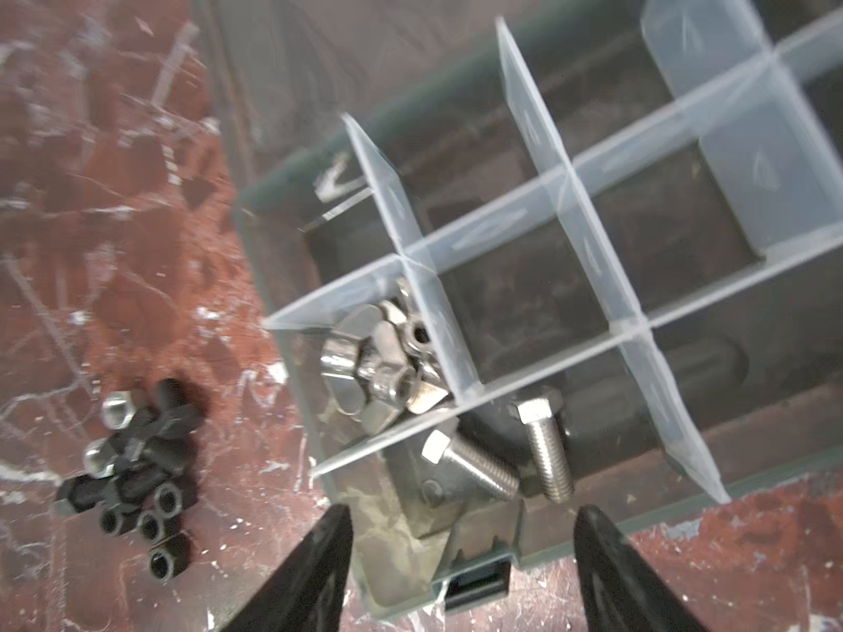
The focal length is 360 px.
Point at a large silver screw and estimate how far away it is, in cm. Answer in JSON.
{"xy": [536, 411], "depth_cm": 16.3}
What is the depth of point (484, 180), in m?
0.20
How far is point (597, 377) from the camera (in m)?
0.18
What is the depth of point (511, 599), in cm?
18.9
